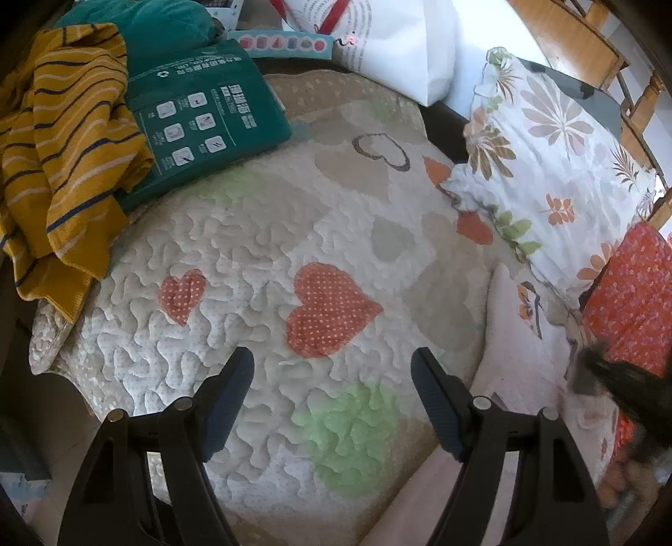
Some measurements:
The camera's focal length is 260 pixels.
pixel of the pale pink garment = (521, 357)
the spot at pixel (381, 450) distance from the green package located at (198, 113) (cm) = 38
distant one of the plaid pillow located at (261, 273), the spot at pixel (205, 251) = Plaid pillow not visible
